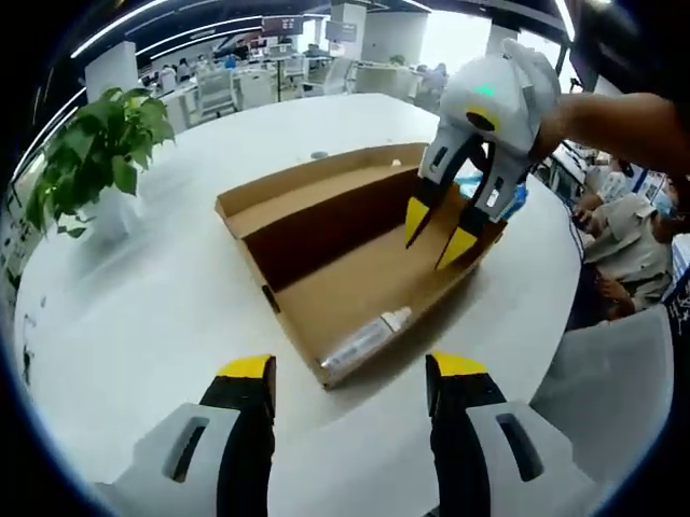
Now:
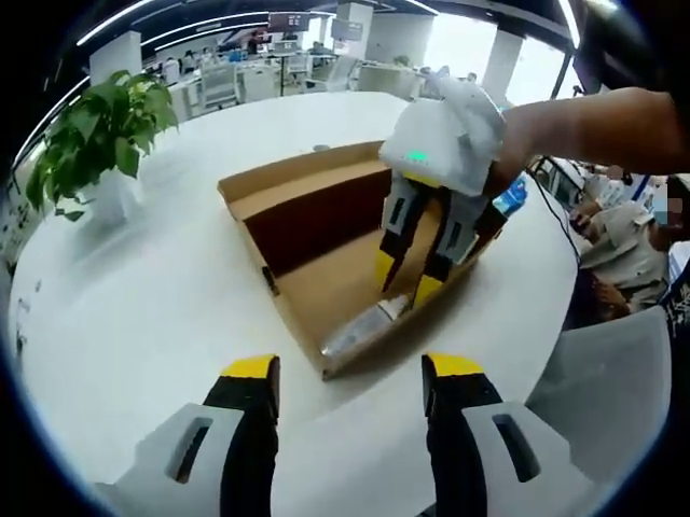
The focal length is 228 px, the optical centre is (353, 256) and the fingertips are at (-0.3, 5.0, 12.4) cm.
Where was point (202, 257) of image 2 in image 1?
[203, 272]
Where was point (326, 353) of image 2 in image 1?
[327, 366]
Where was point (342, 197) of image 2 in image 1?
[342, 209]
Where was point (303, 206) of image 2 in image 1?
[303, 219]
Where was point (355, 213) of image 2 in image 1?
[356, 223]
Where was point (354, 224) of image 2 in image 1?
[355, 233]
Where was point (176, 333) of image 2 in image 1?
[178, 346]
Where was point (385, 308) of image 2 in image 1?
[387, 320]
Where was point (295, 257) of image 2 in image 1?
[297, 270]
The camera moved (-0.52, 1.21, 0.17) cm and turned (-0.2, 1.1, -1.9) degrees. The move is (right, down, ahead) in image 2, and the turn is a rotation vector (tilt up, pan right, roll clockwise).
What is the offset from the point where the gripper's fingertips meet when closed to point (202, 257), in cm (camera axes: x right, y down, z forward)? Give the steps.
Same point in image 1: (203, 272)
Lens distortion: too large to triangulate
Depth by eye ≈ 26.6 cm
Right of the camera ≈ -20.9 cm
Down from the camera ≈ 0.2 cm
Offset = (right, down, depth) − fingertips = (-20.9, 0.2, 26.6) − (-0.3, 5.0, 12.4) = (-20.6, -4.8, 14.2) cm
Between the fingers? no
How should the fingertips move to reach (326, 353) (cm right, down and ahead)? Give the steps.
Same point in image 1: (327, 366)
Lens distortion: too large to triangulate
Depth by eye ≈ 19.0 cm
Right of the camera ≈ -2.4 cm
Down from the camera ≈ 8.7 cm
Offset = (right, down, depth) − fingertips = (-2.4, 8.7, 19.0) − (-0.3, 5.0, 12.4) = (-2.1, 3.7, 6.6) cm
Between the fingers? no
